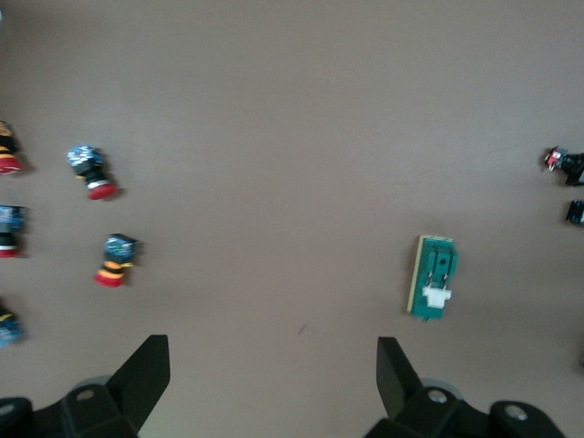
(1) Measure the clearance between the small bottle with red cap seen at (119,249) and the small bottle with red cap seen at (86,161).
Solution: 0.055m
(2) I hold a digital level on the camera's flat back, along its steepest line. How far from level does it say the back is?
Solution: 4 deg
